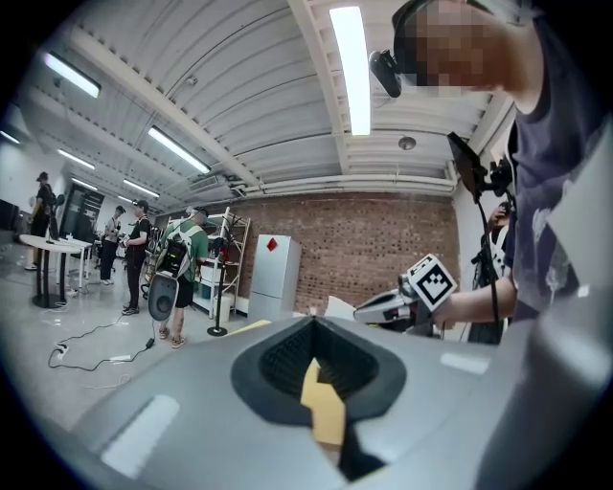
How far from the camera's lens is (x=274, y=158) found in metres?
2.25

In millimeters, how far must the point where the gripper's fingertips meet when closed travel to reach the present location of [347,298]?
2146

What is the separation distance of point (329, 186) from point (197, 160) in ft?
7.21

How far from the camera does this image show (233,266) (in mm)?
2755

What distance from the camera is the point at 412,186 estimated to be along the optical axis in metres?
1.80

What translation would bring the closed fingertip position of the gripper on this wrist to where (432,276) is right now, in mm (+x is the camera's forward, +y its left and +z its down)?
(85, -192, -1)

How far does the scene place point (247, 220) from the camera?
283.9cm

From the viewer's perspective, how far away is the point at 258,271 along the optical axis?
6.292 feet

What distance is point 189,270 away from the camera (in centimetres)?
118.6

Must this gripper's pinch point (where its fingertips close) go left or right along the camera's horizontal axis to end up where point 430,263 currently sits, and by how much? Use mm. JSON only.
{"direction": "right", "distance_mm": 194}

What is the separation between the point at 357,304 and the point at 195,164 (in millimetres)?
3368

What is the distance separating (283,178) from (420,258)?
2858mm

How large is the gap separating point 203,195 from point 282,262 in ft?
10.11

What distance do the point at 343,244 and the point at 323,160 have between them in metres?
1.44

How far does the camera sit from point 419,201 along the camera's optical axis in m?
1.99

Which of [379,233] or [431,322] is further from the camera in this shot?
[379,233]

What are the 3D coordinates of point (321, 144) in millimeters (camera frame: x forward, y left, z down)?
(1889, -151, -1478)

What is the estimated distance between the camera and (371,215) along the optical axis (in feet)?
7.19

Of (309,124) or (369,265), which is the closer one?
(309,124)

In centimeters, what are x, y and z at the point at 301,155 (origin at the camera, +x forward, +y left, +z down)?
(214.0, 16.1, -146.0)

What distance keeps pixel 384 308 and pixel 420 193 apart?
2602 mm

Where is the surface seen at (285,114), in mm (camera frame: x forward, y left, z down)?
(1405, 309, -1604)

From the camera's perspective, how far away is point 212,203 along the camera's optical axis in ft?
11.13

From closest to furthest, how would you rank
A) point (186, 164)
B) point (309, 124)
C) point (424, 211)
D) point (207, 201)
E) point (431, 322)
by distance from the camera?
point (431, 322), point (309, 124), point (424, 211), point (186, 164), point (207, 201)

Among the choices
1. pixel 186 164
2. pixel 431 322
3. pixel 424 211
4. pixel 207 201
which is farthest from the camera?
pixel 207 201

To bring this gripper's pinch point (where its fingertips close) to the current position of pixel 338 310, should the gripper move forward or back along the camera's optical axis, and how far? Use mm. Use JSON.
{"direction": "forward", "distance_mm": 184}

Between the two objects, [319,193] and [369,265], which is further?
[319,193]
